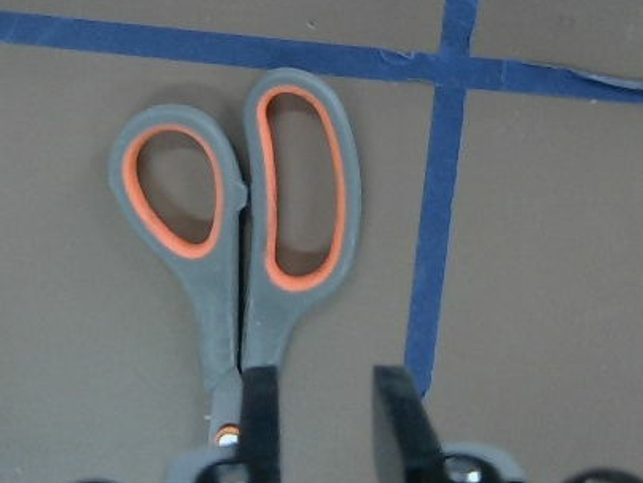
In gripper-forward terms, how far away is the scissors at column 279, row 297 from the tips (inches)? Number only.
3.1
